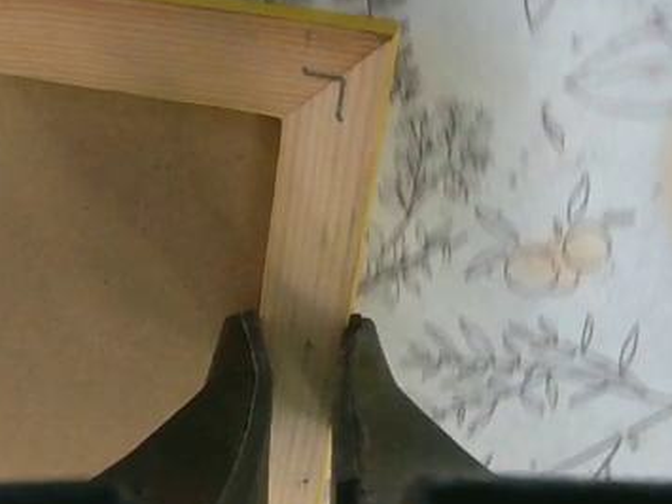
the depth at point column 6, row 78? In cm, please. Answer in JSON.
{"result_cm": 14.2}

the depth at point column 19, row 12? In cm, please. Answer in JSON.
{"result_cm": 13.1}

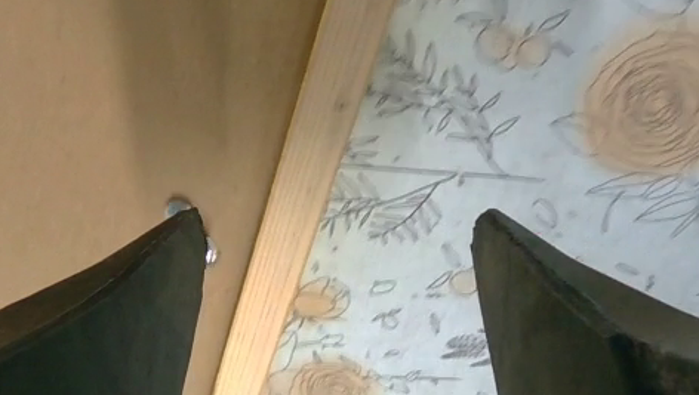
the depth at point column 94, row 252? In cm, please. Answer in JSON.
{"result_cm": 19.9}

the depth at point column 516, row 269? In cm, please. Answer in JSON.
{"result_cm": 11.4}

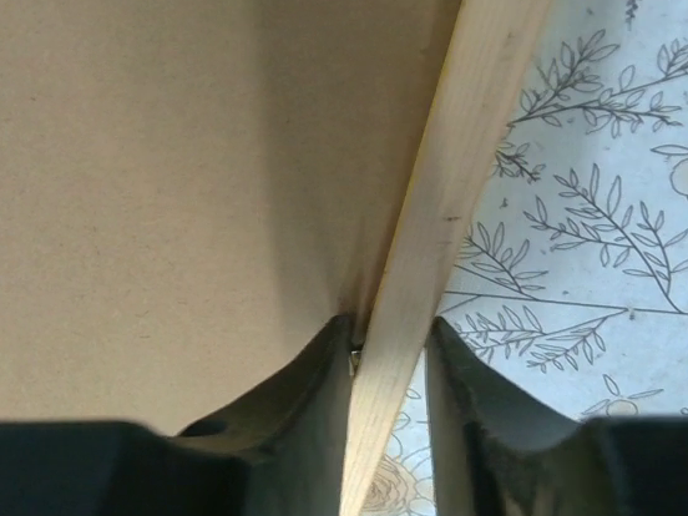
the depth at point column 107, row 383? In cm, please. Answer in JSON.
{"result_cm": 18.2}

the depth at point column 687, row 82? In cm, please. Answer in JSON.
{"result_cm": 10.9}

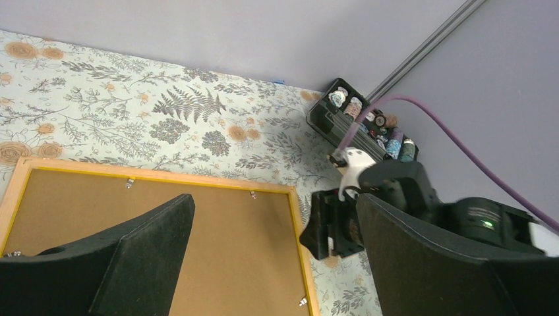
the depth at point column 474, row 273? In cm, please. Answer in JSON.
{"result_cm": 6.1}

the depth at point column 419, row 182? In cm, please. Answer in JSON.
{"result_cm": 29.2}

